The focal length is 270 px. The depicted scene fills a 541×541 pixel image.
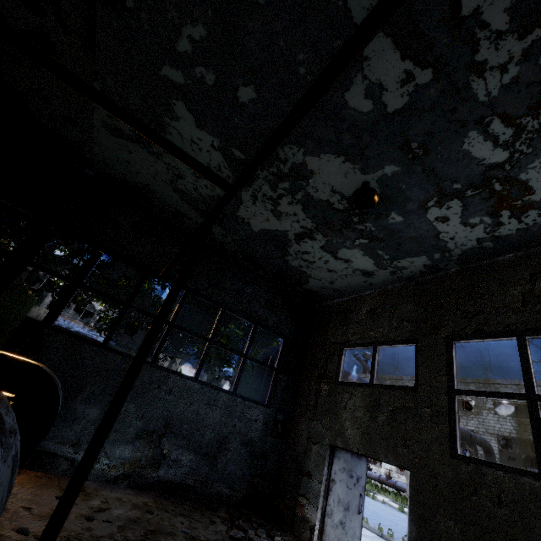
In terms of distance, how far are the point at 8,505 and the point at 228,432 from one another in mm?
4820

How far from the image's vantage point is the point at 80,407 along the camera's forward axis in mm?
6324

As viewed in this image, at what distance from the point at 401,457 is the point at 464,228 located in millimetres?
5187

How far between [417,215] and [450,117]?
2.14m

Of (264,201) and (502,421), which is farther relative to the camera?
(502,421)

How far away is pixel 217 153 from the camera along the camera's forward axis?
6051mm

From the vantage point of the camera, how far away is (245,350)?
900cm

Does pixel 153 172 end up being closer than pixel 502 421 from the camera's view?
Yes

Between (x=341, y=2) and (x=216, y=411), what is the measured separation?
29.9ft

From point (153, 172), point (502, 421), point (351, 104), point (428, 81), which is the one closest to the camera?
point (428, 81)

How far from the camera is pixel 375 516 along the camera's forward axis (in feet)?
43.0

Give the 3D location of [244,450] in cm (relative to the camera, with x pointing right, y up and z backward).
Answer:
(-77, -534, -805)

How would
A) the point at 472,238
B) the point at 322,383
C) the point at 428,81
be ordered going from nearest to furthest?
the point at 428,81 < the point at 472,238 < the point at 322,383

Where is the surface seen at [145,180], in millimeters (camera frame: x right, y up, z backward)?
(-3486, 2517, -7562)

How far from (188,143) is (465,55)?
16.5 ft

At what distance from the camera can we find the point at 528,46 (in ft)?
10.9

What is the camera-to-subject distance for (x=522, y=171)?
4.55 metres

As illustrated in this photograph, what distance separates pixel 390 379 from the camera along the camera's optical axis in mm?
32688

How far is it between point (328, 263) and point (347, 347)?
9.26ft

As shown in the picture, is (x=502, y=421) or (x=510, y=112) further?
(x=502, y=421)

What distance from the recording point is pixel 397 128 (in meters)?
4.53

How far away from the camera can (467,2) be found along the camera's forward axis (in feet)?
10.4

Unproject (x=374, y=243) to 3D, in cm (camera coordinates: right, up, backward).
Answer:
(273, 70, -712)
